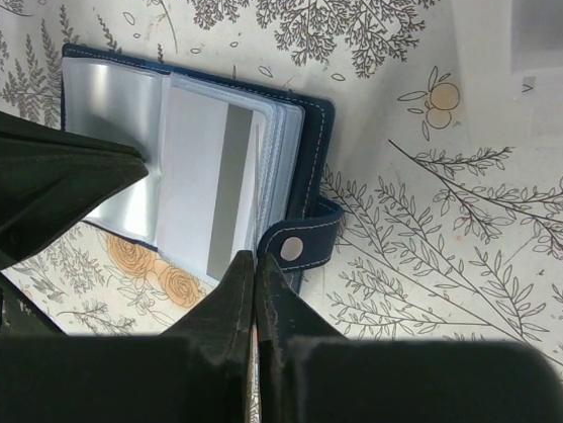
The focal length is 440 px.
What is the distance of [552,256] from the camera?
0.158 m

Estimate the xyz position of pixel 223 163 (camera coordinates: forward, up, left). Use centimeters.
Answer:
(19.2, 2.1, 2.6)

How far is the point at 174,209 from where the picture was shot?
0.215 m

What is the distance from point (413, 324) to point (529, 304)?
0.045 meters

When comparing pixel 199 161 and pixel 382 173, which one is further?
pixel 199 161

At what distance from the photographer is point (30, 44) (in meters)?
0.250

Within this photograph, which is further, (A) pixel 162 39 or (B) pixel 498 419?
(A) pixel 162 39

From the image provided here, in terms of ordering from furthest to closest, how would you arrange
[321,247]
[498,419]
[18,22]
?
1. [18,22]
2. [321,247]
3. [498,419]

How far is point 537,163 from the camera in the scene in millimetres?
152

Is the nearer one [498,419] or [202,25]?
[498,419]

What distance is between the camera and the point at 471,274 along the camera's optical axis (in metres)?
0.173

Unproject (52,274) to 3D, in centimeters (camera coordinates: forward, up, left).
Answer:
(30.9, -4.6, 16.7)

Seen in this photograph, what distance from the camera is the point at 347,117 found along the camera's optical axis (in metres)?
0.177

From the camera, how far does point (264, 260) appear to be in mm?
131

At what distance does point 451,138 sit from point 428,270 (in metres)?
0.054

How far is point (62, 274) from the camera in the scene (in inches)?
11.89

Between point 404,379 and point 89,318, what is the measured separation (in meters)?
0.312

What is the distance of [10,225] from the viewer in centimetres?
19.8

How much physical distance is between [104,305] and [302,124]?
0.638ft

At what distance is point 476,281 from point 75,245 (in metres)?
0.242

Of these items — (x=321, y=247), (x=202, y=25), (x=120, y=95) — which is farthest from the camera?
(x=120, y=95)

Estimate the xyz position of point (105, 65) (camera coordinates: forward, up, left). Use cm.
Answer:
(22.1, 7.6, 9.2)
